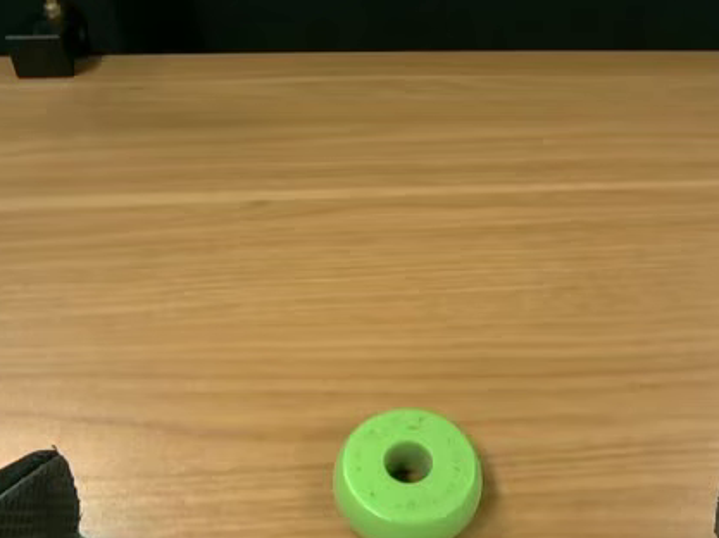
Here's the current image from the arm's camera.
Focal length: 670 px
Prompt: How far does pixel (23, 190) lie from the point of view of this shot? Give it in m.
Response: 0.420 m

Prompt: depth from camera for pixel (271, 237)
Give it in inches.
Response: 15.0 in

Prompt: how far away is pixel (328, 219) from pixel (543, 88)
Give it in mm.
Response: 251 mm

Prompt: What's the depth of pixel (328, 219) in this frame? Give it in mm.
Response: 395 mm

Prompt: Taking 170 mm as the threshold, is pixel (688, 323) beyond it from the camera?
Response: Yes

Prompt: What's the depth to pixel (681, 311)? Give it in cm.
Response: 33.2 cm

